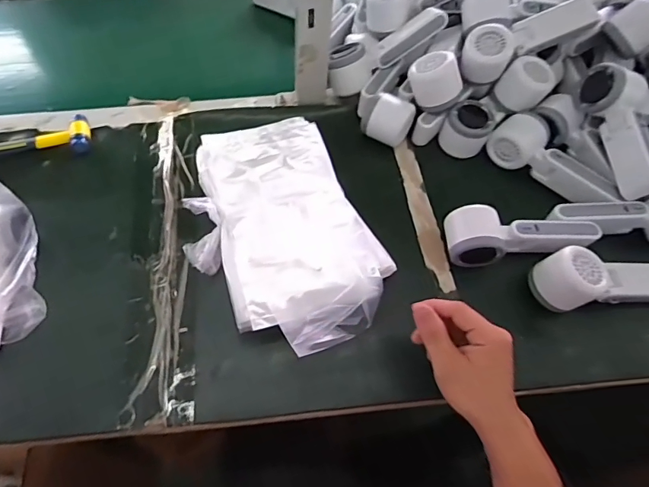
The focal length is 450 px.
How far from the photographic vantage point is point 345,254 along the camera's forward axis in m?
0.462

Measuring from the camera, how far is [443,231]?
1.791 ft

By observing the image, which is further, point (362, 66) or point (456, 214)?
point (362, 66)

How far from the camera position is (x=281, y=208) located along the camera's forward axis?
48.3cm

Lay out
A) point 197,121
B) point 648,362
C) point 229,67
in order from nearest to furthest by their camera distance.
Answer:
point 648,362 < point 197,121 < point 229,67

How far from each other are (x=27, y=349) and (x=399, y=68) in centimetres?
58.2

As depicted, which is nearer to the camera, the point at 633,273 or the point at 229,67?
the point at 633,273

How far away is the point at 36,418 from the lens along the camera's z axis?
44.8cm

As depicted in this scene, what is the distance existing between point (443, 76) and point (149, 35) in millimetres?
726

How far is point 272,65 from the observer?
851 mm

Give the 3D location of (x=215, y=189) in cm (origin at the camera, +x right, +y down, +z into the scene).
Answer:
(-12.3, -6.1, 49.4)

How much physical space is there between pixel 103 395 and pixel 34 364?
7.9cm

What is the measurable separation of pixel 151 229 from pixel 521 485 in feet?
1.493

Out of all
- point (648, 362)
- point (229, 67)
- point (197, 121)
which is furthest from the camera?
point (229, 67)

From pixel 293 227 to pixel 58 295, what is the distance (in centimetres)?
27.6

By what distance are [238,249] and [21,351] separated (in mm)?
259

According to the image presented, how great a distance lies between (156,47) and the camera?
3.221ft

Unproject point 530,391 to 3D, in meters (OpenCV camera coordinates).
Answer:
(0.210, 0.152, 0.476)

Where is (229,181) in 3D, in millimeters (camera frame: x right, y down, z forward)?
(-107, -69, 491)

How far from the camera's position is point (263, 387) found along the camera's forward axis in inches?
17.88

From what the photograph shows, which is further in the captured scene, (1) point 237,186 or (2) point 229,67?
(2) point 229,67

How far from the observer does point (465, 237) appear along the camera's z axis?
1.712 ft

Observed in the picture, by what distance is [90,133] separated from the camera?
0.588 metres
